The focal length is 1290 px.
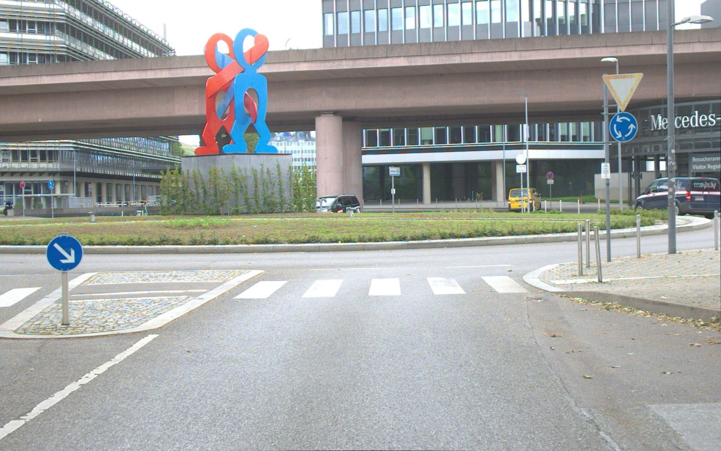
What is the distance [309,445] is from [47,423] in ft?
6.28

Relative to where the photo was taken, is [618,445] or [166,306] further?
[166,306]

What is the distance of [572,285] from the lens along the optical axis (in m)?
21.0

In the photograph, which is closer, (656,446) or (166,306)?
(656,446)

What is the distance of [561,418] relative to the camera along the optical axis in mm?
8942

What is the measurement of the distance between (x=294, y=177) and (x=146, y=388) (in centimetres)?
4109

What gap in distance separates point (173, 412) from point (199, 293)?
35.8 feet

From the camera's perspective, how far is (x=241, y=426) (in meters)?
8.62

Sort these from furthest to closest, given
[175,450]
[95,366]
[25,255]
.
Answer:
[25,255] > [95,366] > [175,450]

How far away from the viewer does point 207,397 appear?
9798mm

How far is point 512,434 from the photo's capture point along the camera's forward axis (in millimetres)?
8347

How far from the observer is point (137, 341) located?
1355cm

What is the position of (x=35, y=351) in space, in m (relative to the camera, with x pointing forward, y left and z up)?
(12.75, 3.19, -1.28)

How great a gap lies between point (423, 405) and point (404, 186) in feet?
227

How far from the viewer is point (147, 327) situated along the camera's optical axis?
1457 centimetres

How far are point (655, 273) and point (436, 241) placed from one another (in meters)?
13.4

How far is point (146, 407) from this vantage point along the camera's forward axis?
9.29 meters

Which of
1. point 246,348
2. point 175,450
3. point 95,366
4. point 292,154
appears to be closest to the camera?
point 175,450

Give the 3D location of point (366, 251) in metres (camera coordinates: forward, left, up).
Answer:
(34.04, -0.23, -0.80)

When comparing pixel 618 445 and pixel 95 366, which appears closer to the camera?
pixel 618 445

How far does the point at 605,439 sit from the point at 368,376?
3.16 meters

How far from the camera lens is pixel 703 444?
7.98m

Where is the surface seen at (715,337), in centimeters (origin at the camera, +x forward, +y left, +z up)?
(1341, -372, -120)
